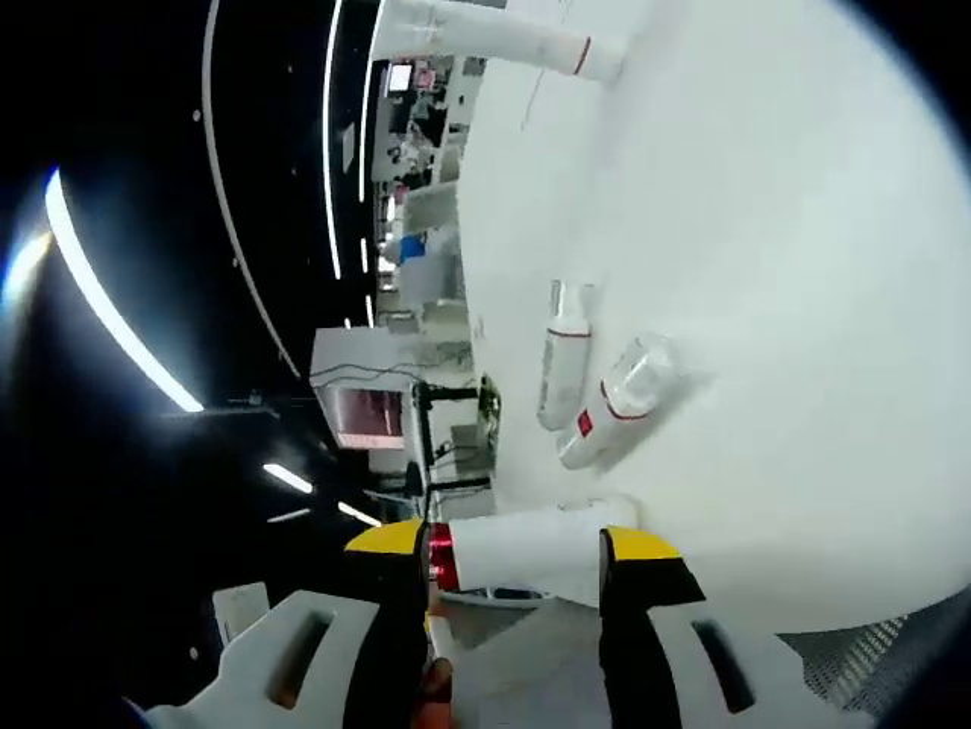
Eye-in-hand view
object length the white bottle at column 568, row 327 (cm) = 11.6
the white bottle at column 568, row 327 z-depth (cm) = 23.1
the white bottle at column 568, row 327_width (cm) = 3.3
